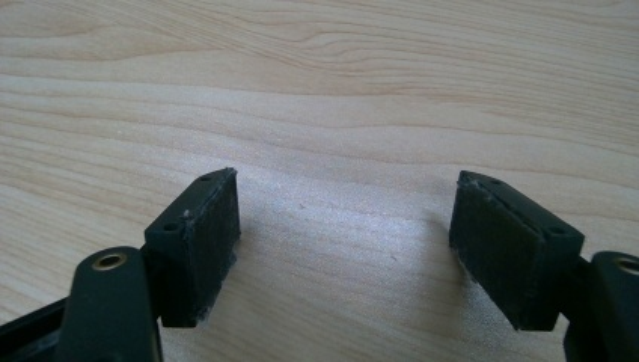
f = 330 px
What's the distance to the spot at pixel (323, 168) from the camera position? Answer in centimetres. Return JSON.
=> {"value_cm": 11.5}
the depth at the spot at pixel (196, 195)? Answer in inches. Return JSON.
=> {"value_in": 2.9}
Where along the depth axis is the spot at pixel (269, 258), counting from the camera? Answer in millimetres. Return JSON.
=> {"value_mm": 100}
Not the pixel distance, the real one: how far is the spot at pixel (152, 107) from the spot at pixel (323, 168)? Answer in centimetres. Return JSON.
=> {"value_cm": 7.2}
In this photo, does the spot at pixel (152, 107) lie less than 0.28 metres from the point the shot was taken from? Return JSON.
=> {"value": true}
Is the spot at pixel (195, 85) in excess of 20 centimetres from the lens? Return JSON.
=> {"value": false}
